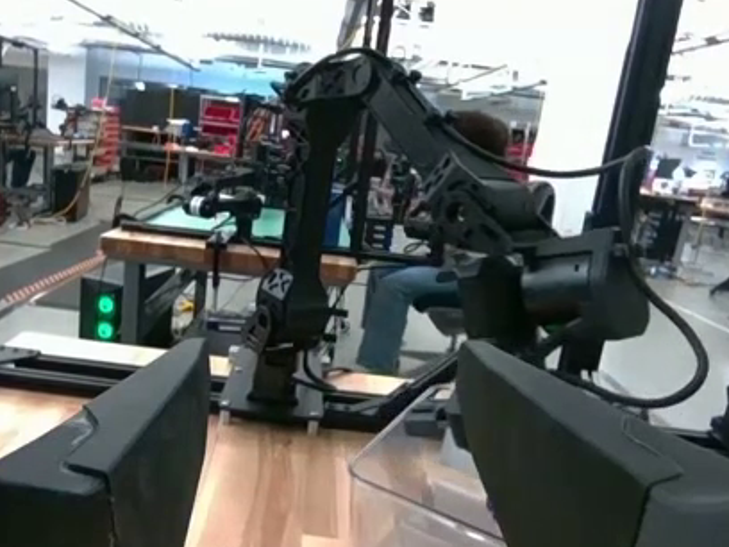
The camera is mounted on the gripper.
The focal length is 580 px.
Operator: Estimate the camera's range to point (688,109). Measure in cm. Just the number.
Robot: 489.3
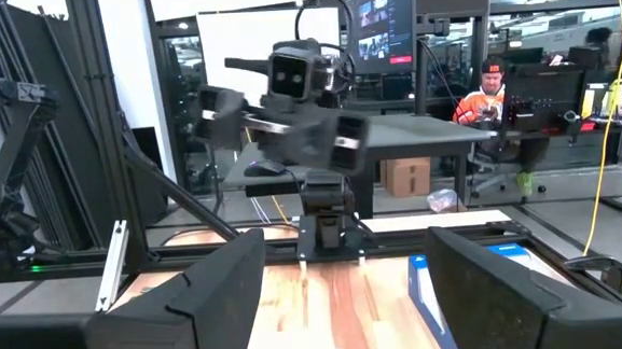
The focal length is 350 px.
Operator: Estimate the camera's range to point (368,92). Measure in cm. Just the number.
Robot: 338.1
